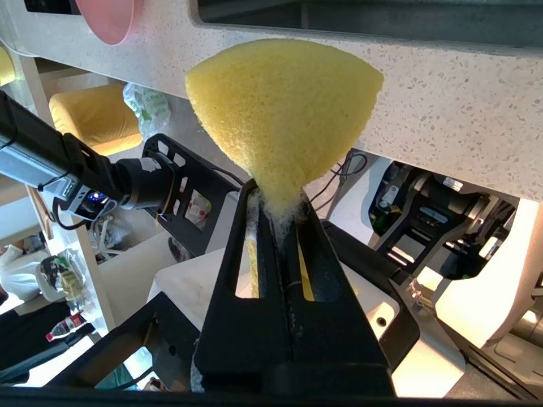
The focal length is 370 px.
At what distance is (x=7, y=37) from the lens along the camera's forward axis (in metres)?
0.958

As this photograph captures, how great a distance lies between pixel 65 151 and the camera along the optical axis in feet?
1.485

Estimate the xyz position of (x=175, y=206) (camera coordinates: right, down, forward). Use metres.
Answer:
(-0.171, 0.005, 0.636)

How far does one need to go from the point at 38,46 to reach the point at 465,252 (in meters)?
1.259

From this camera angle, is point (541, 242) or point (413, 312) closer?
point (413, 312)

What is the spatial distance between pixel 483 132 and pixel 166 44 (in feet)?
1.334

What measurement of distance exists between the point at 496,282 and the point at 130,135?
6.717 feet

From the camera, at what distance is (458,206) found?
39.26 inches

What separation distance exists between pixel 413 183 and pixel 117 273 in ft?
5.386

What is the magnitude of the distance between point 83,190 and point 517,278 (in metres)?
0.980

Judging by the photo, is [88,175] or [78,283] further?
[78,283]

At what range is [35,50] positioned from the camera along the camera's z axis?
85.6 centimetres

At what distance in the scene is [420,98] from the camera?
0.311m

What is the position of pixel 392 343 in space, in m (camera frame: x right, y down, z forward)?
(0.139, 0.164, 0.439)

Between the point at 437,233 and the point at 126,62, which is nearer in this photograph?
the point at 126,62

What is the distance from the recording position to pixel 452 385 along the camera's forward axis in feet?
1.307

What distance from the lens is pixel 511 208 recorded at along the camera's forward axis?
99.9cm

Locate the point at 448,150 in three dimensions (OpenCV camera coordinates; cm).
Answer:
(14.4, -4.3, 31.2)

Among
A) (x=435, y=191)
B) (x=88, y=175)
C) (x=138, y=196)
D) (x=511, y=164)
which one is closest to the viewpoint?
(x=511, y=164)

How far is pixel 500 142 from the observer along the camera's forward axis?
0.285 metres

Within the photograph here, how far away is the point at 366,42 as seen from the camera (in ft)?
1.050

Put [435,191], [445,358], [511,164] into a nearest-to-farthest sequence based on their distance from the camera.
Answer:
[511,164] < [445,358] < [435,191]

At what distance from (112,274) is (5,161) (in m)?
1.765
